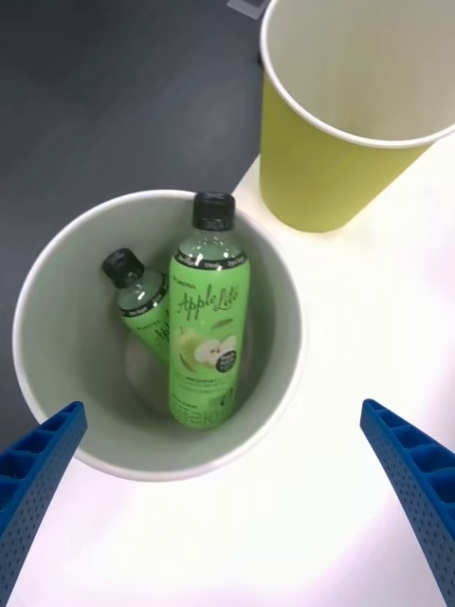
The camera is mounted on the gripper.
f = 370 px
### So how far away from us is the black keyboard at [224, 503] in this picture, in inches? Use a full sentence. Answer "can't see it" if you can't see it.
can't see it

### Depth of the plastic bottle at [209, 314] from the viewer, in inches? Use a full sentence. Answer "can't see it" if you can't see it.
The range from the camera to the plastic bottle at [209, 314] is 11.0 inches.

